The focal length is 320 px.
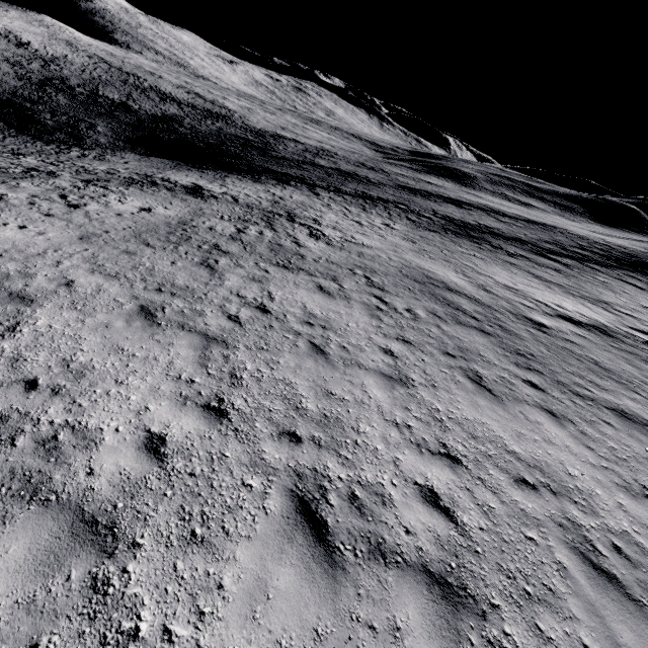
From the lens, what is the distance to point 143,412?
5.03 meters

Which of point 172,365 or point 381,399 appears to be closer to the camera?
point 172,365

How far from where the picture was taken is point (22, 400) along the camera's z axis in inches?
185

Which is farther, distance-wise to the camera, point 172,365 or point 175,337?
point 175,337

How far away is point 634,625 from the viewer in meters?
3.99

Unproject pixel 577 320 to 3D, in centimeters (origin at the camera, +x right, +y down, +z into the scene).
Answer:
(1254, -18, 1602)

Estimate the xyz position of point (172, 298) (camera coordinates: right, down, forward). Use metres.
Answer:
(-3.98, -0.68, 8.52)

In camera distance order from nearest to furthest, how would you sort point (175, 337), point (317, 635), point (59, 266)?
point (317, 635) → point (175, 337) → point (59, 266)

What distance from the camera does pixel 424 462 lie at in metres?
5.50

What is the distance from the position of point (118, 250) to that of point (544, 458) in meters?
12.9

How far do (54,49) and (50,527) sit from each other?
4565 inches

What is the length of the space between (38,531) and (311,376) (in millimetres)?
4551

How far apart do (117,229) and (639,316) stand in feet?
91.9

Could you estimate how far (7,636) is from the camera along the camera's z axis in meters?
2.70

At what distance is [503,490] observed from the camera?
5.36 metres

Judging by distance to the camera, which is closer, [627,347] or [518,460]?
[518,460]

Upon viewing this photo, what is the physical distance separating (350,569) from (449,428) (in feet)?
11.5

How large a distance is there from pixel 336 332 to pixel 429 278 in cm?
906

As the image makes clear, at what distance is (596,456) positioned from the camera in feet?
22.3

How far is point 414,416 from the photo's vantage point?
256 inches

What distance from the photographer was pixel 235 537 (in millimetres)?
3779

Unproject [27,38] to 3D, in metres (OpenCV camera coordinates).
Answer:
(-67.87, -65.32, 74.25)

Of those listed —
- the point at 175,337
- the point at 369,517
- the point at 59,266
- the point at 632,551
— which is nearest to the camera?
the point at 369,517
